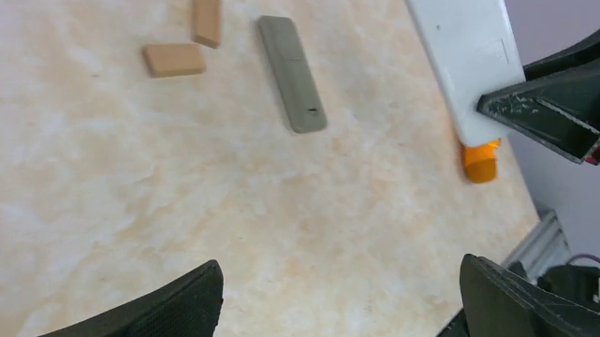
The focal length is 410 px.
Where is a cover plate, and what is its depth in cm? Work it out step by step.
Position in the image: (291, 73)
Edge pixels: (271, 16), (311, 132)
Span in pixels = √((311 − 271)² + (132 − 16)²) = 123 px
Real span ≈ 13.3 cm
Distance = focal length × real span ÷ span in pixels = 410 × 13.3 ÷ 123 = 44.3 cm
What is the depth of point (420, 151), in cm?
58.8
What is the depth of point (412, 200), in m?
0.553
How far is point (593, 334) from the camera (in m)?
0.082
